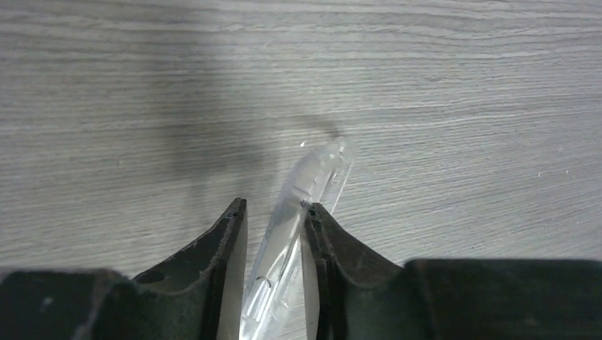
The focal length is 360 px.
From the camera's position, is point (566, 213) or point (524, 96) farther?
point (566, 213)

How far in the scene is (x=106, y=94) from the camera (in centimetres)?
12.8

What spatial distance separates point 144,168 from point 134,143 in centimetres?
1.2

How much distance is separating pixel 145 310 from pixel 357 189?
171mm

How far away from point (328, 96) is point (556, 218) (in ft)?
0.88

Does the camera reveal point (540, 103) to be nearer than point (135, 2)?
No

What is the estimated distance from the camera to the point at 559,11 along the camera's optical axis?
0.20 metres

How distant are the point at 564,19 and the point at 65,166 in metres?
0.27

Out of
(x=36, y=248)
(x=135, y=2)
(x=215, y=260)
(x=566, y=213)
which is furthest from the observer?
(x=566, y=213)

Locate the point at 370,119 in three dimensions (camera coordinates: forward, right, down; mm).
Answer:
(185, 35, -26)

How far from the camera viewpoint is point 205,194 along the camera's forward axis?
0.17 meters

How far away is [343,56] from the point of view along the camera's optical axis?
0.530ft

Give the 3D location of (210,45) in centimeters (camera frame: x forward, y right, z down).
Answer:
(13.6, -3.4, -4.7)

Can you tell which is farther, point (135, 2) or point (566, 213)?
point (566, 213)

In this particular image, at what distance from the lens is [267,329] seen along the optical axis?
0.749 feet

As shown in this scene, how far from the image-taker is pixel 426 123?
0.20 metres

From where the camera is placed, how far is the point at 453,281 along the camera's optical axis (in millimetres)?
34

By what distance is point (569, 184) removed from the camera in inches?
11.93

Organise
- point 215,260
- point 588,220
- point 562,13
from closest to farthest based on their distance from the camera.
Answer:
point 215,260 → point 562,13 → point 588,220

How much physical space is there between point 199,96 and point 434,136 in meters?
0.14

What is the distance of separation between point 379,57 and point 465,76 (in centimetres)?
5.9

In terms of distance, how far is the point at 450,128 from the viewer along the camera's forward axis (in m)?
0.21

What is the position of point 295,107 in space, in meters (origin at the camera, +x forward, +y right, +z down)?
(0.163, -0.003, -0.028)
